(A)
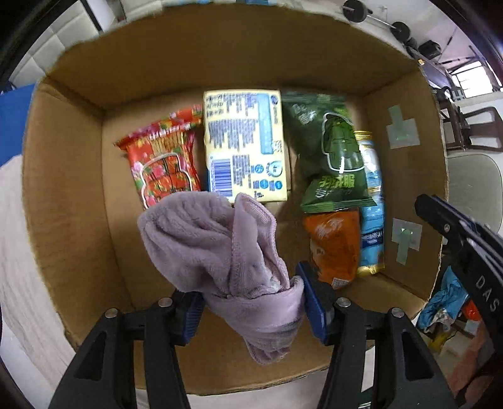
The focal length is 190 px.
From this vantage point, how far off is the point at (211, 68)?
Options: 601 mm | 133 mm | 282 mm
133 mm
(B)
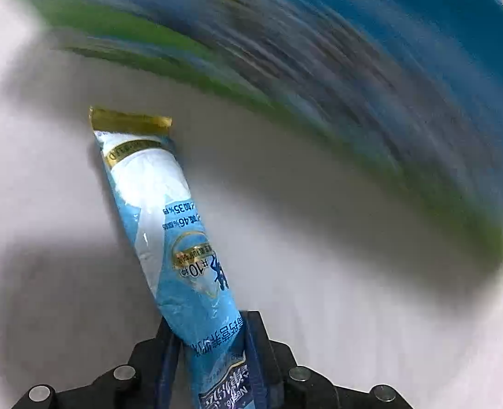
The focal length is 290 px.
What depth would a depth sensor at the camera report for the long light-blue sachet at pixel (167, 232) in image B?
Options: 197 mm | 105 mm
105 mm
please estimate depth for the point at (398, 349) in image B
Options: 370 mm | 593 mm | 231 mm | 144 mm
144 mm
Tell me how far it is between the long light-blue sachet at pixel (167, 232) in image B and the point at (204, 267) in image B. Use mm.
19 mm
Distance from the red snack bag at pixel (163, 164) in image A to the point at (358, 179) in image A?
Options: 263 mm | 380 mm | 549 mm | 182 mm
182 mm
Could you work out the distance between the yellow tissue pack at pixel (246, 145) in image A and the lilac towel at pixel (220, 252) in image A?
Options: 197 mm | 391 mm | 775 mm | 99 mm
99 mm
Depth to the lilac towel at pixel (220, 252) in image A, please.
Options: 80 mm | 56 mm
80 mm
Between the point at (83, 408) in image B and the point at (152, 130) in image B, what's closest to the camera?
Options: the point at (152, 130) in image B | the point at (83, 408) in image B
the point at (83, 408) in image B
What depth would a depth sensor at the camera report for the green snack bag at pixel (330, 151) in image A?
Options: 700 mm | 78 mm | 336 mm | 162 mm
162 mm
